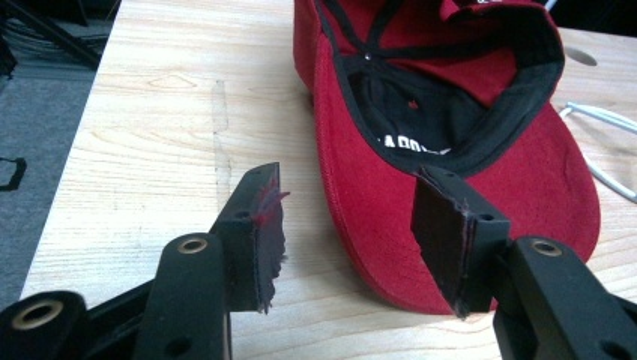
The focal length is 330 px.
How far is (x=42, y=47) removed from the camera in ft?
3.532

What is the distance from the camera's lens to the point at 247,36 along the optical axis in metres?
0.290

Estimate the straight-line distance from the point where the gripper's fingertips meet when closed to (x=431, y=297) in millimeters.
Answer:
80

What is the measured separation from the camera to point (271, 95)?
0.244m

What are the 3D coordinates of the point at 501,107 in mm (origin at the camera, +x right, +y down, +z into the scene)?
(132, -53, 234)

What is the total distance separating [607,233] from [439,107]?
0.147m

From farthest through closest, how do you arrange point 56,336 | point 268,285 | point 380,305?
1. point 380,305
2. point 268,285
3. point 56,336

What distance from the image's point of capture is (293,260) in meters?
0.165

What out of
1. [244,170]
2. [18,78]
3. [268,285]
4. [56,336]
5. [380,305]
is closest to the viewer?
[56,336]

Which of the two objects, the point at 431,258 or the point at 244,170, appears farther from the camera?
the point at 244,170

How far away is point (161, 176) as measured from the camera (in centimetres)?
17.9

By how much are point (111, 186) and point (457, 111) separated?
24.2 centimetres

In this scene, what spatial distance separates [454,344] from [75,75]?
1.333 meters

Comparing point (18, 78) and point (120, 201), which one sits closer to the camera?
point (120, 201)

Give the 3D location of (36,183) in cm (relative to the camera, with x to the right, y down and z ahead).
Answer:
(-71.8, 0.8, 82.4)

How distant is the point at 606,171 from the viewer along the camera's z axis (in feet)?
0.897

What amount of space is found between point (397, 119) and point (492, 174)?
7.7 centimetres

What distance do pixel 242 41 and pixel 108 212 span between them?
189mm

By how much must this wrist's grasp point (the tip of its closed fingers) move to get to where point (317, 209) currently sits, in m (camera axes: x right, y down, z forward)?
(-0.010, 0.015, 0.076)

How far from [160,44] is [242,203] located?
23.4 cm

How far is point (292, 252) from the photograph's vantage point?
0.547 feet

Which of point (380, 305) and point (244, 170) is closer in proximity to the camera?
point (380, 305)

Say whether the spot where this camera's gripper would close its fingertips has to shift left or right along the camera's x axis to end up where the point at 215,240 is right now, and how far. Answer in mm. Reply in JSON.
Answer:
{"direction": "left", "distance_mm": 32}

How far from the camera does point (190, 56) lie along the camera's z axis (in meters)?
0.254

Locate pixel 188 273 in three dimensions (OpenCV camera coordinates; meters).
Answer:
(-0.025, 0.018, 0.061)

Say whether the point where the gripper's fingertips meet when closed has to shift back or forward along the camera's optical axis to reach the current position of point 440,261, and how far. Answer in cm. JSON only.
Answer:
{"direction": "back", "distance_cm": 2.2}

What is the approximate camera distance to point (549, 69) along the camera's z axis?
0.236 metres
